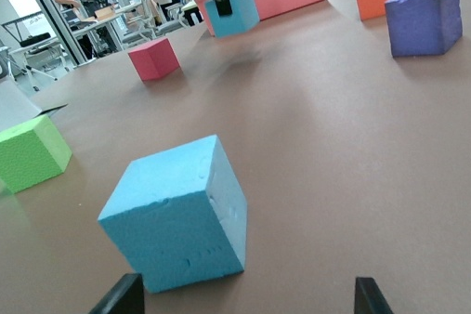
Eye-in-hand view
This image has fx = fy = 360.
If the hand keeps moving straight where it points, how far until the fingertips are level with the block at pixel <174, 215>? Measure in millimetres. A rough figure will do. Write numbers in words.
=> Twenty-one millimetres
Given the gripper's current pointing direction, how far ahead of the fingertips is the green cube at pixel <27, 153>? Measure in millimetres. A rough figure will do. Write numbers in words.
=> Two hundred forty-four millimetres
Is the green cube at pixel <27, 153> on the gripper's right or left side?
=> Left
